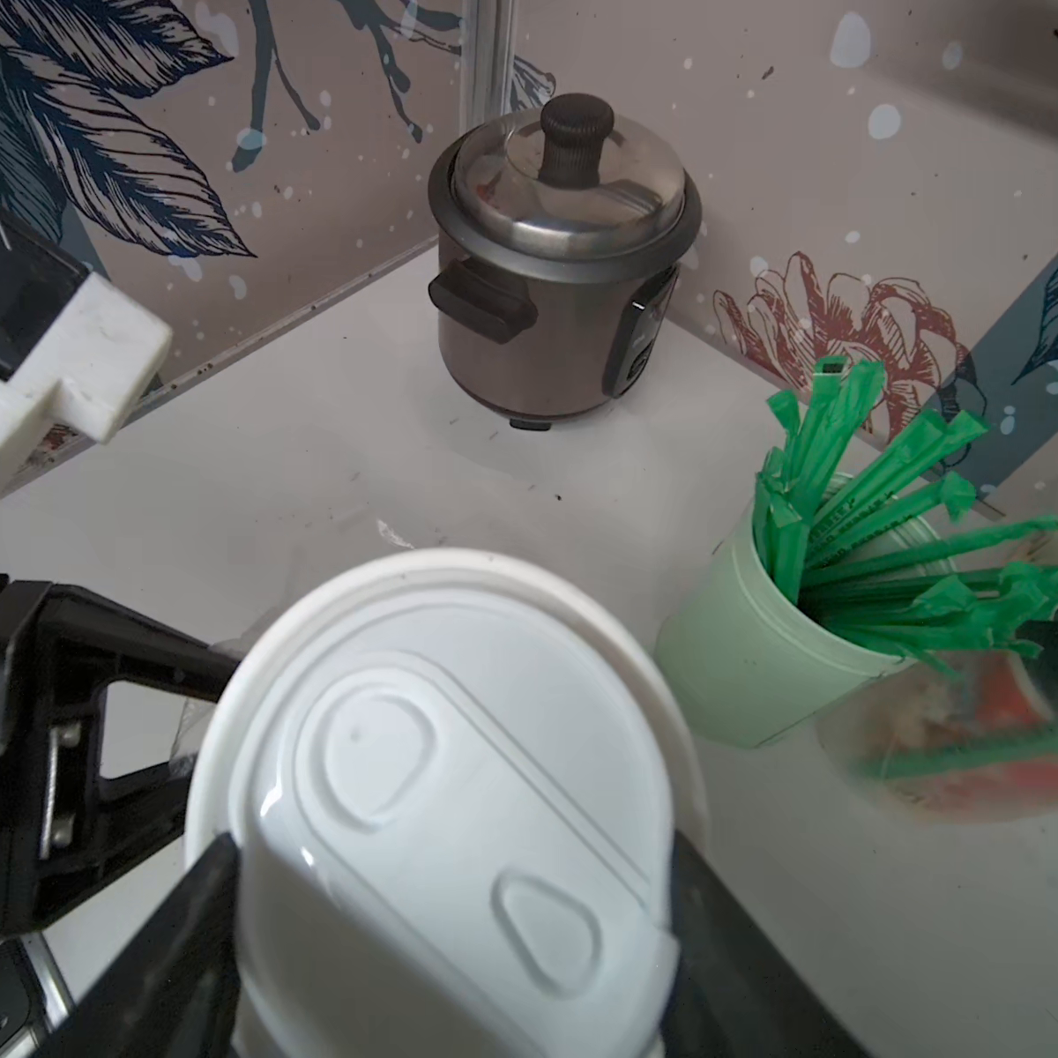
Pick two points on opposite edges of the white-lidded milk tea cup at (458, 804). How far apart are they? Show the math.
True size ≈ 7.8 cm
Endpoints: (189, 804), (678, 804)
Apparent size = 678 − 189 = 489 px
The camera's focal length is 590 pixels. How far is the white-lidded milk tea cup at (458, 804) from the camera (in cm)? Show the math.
Distance = focal length × true size / apparent size = 590 × 7.8 / 489 = 9.4 cm
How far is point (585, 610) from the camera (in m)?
0.107
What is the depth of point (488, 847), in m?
0.091
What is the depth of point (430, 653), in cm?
10.0
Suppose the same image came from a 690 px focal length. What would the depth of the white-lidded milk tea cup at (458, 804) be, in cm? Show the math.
Distance = focal length × true size / apparent size = 690 × 7.8 / 489 = 11.0 cm
